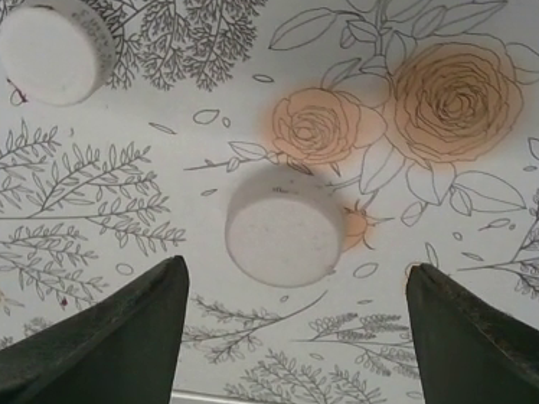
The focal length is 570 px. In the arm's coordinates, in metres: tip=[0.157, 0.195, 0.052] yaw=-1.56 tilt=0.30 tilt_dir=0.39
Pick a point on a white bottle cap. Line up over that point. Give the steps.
White bottle cap: at (287, 228)
Where the gripper would land: (308, 201)
Error right in the image ≈ -0.007 m
Error up in the image ≈ -0.009 m
Image right, in the arm's axes = (cos(yaw), sin(yaw)) = (cos(-1.56), sin(-1.56)) = (0.011, -1.000)
Image up, in the arm's axes = (-sin(yaw), cos(yaw)) = (1.000, 0.011)
Move = error right × image right + error up × image up = -0.007 × (0.011, -1.000) + (-0.009) × (1.000, 0.011) = (-0.009, 0.007) m
Goal = tip + move = (0.157, 0.195) + (-0.009, 0.007) = (0.148, 0.202) m
Distance to move = √((-0.009)² + 0.007²) = 0.011 m
Lined up to begin with (within 0.02 m)? 0.011 < 0.02, so yes
